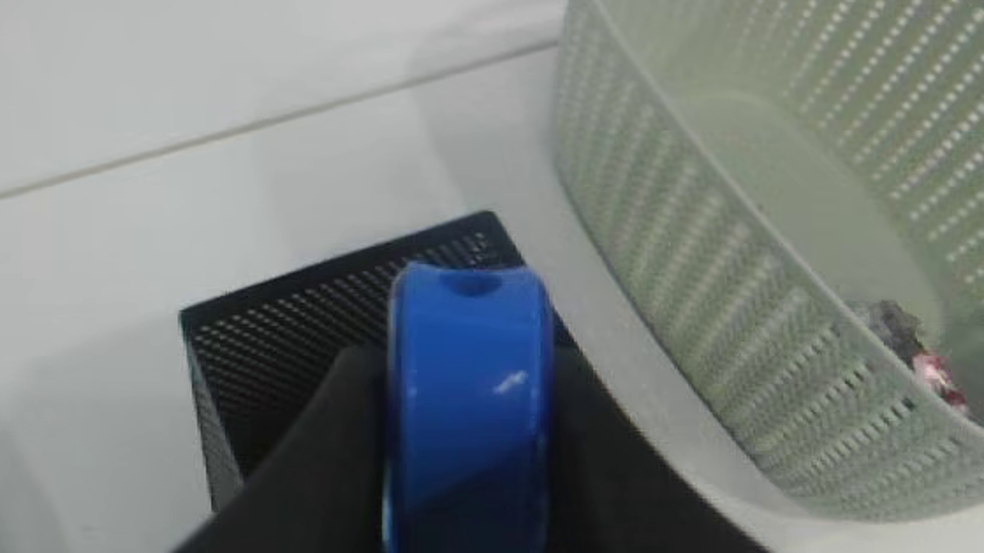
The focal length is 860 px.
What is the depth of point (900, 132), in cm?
36.2
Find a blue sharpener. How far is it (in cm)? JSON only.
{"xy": [467, 462], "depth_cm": 9.6}
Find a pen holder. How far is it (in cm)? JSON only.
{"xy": [296, 340], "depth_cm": 19.7}
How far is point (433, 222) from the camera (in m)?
0.326
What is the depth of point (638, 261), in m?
0.297
